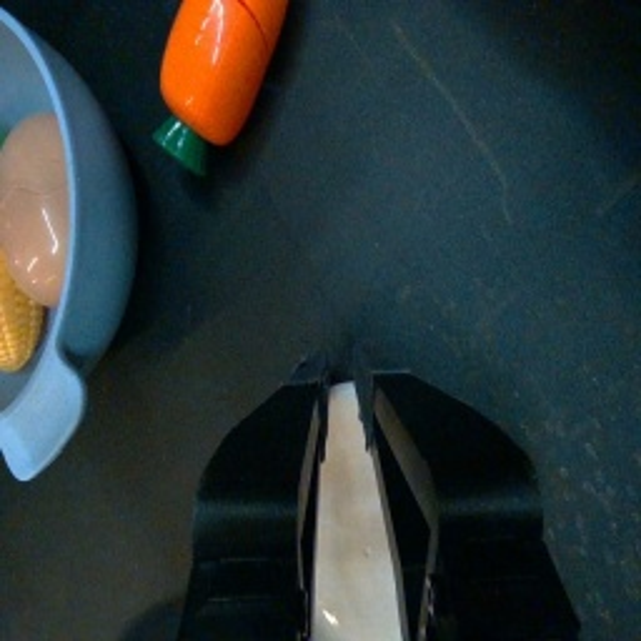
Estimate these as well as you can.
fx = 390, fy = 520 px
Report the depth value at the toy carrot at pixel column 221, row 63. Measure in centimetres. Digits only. 14.3
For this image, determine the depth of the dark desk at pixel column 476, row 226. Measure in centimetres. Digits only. 15.0
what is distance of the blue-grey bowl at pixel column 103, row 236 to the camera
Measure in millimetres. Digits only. 140
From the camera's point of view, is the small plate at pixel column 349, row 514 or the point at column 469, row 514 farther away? small plate at pixel column 349, row 514
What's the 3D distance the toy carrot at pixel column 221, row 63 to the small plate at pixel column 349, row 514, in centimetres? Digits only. 13.8
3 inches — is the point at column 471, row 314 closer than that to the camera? no
